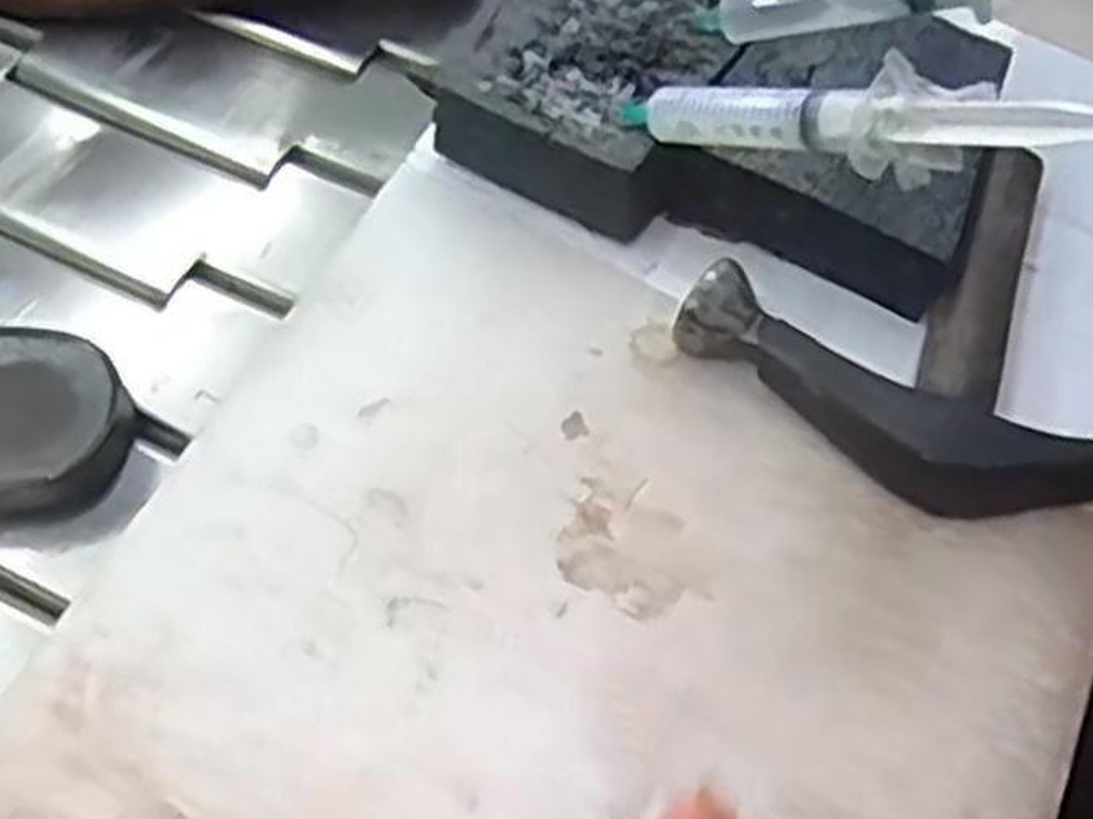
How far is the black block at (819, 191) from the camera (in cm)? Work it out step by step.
Endpoints: (671, 148), (950, 266)
Actual size ≈ 9.8 cm
Size in pixels = √((950 − 671)² + (266 − 148)²) = 303 px
Focal length ≈ 1260 px
Distance from the camera = focal length × actual size / size in pixels = 1260 × 9.8 / 303 = 40.8 cm
